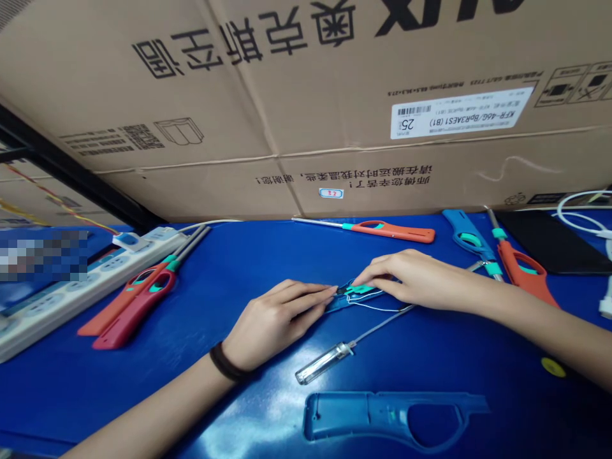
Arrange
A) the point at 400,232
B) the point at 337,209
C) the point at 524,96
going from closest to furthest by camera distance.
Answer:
the point at 524,96 → the point at 400,232 → the point at 337,209

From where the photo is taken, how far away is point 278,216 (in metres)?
0.452

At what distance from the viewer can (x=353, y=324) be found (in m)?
0.240

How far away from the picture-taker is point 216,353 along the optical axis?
0.219 metres

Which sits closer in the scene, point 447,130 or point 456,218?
point 447,130

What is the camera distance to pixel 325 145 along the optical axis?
0.949 ft

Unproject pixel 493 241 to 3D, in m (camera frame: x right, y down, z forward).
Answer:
(0.286, 0.024, 0.269)

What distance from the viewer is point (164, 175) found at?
41.9 centimetres

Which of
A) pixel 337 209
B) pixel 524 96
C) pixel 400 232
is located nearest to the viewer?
pixel 524 96

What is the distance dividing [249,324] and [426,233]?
28.7 cm

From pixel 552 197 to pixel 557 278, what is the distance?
20.6 cm

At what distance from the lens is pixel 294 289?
24.0 cm

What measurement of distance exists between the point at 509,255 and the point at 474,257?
4.1 centimetres

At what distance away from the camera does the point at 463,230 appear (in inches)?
11.55

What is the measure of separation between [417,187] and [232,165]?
0.310 metres

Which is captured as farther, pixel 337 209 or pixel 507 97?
pixel 337 209

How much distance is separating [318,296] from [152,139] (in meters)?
0.387

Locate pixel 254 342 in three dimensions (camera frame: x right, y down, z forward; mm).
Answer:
(-46, 142, 205)

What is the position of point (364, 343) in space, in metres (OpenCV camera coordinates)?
(0.063, 0.161, 0.212)

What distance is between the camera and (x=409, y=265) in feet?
0.577

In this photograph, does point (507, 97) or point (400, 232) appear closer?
point (507, 97)

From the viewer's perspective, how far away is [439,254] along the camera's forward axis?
290 millimetres

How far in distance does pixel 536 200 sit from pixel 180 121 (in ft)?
1.910
